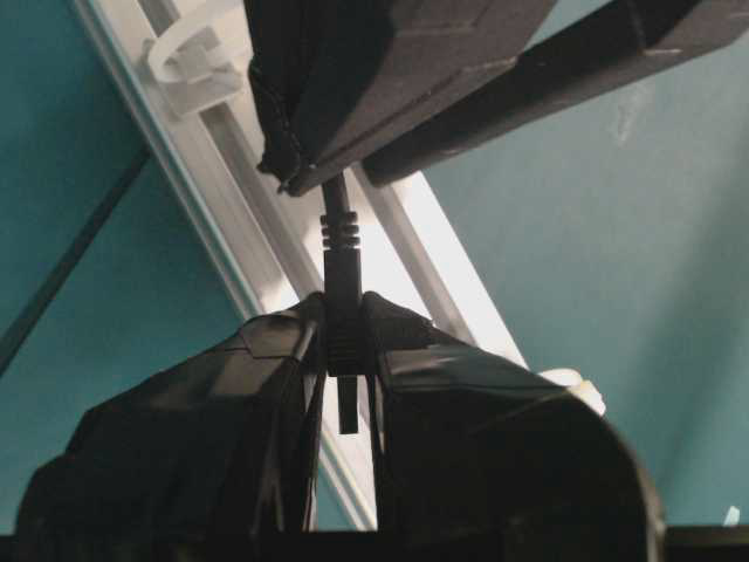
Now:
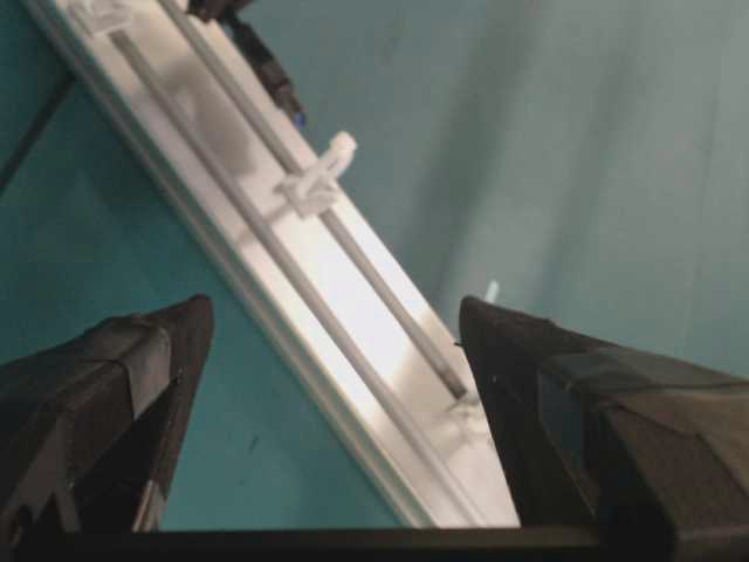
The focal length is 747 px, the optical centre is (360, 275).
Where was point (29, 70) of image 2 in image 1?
[75, 138]
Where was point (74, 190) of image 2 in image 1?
[127, 349]
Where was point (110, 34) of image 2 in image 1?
[205, 112]
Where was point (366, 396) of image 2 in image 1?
out of view
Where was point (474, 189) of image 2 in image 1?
[723, 352]
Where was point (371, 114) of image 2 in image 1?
[588, 224]
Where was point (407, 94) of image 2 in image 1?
[644, 191]
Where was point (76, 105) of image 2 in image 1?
[143, 202]
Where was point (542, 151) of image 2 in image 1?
out of view
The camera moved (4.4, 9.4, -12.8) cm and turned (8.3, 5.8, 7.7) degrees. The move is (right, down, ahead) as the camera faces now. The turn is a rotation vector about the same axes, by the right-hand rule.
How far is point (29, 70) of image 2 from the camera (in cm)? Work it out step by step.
Match in image 1: (75, 138)
Lens distortion: small
With the camera's turn undone = (75, 138) rotated by (-8.3, -5.8, -7.7) degrees = (-20, 289)
Shift in y = 289 - 70 = 219 px
Pixels from centre = 289 - 275 = 14 px
Depth = (focal length * move down - pixels from centre * move ahead) / shift = (747 * 9.4 - 14 * (-12.8)) / 219 = (7021.8 - (-179.2)) / 219 = 7201 / 219 = 32.9 cm
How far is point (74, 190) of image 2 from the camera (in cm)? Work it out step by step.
Match in image 1: (127, 349)
Lens distortion: small
With the camera's turn undone = (127, 349) rotated by (-8.3, -5.8, -7.7) degrees = (53, 504)
Shift in y = 504 - 190 = 314 px
Pixels from centre = 504 - 275 = 229 px
Depth = (focal length * move down - pixels from centre * move ahead) / shift = (747 * 9.4 - 229 * (-12.8)) / 314 = (7021.8 - (-2931.2)) / 314 = 9953 / 314 = 31.7 cm
